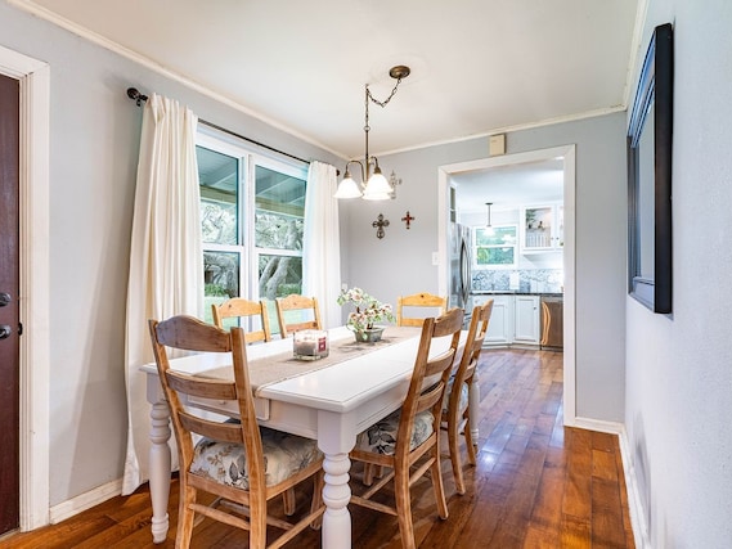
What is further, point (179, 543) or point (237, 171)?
point (237, 171)

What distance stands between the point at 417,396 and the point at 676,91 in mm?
1248

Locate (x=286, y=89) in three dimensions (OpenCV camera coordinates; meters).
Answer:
(-0.50, -1.18, 2.60)

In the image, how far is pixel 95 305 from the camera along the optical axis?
6.70 feet

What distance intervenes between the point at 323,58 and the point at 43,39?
1.28 metres

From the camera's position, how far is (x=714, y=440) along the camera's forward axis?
2.64ft

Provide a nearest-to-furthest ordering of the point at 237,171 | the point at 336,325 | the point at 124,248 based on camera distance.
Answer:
the point at 124,248 < the point at 237,171 < the point at 336,325

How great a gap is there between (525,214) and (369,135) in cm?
407

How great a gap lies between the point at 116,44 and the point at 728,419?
277 centimetres

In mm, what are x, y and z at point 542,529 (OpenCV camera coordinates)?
(766, 1104, 1765)

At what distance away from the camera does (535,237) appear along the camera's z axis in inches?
256

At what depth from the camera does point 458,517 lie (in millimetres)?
1849

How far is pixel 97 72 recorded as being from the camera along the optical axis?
2.05 meters

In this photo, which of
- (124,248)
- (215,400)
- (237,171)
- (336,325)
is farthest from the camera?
(336,325)

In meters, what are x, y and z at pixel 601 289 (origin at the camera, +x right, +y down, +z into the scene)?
(1.66, 0.11, 2.87)

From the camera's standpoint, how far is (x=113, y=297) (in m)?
2.12

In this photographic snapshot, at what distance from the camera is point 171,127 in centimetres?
228

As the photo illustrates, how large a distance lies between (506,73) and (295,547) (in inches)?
103

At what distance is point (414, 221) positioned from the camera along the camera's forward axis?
3688 millimetres

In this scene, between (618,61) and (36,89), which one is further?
(618,61)

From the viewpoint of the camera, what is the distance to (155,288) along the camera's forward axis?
7.12ft

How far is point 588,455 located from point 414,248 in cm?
203

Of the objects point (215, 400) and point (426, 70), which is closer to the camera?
point (215, 400)
